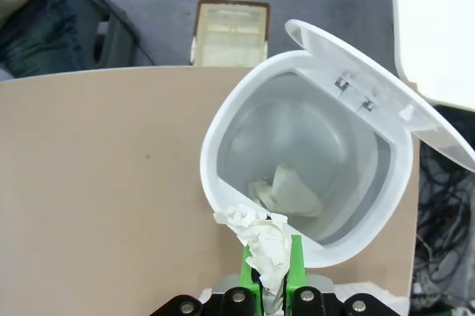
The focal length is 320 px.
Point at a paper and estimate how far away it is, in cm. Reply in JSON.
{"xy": [269, 242], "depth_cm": 12.7}
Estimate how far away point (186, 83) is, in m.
0.318
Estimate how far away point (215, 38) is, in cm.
108.9
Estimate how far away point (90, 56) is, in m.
0.781
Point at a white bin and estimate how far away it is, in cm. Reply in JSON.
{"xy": [320, 111], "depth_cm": 27.3}
